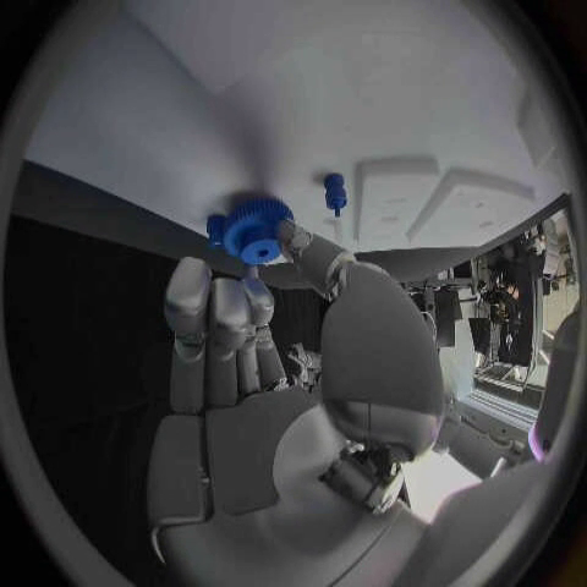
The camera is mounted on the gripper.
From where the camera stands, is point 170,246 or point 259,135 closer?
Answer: point 259,135
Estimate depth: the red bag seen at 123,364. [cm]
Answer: can't see any red bag
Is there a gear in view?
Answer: yep
